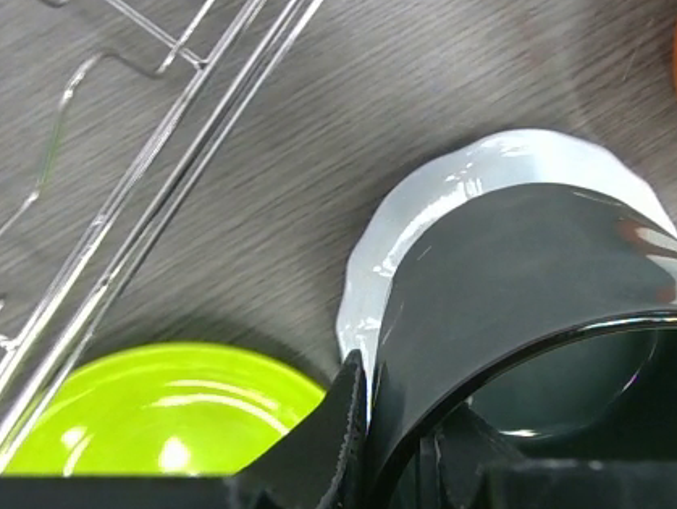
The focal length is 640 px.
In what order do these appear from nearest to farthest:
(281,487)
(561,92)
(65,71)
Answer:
(281,487), (65,71), (561,92)

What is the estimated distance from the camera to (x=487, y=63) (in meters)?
0.245

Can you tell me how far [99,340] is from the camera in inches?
9.91

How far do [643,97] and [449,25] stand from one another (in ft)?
0.291

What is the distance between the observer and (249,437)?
0.853 ft

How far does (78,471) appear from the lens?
253 mm

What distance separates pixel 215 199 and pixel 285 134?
0.035 meters

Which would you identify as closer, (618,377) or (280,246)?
(618,377)

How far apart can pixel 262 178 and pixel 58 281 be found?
84 mm

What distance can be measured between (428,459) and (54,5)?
0.684 feet

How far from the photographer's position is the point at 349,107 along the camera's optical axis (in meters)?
0.243

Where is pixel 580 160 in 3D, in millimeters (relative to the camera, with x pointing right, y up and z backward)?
(93, 36, -237)

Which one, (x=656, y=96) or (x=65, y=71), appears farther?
(x=656, y=96)

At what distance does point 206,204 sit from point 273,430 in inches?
3.70

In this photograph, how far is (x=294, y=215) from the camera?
9.82 inches

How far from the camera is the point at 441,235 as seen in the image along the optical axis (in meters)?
0.157

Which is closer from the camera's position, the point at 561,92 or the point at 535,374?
the point at 535,374

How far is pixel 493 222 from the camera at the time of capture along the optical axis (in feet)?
0.472

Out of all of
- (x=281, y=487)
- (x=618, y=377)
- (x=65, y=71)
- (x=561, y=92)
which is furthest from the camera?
(x=561, y=92)

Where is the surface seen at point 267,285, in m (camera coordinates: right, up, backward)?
(-0.027, -0.012, -0.254)

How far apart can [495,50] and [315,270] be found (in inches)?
4.35

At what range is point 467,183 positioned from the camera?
232 millimetres

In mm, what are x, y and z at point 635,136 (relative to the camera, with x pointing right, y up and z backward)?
(125, 50, -258)
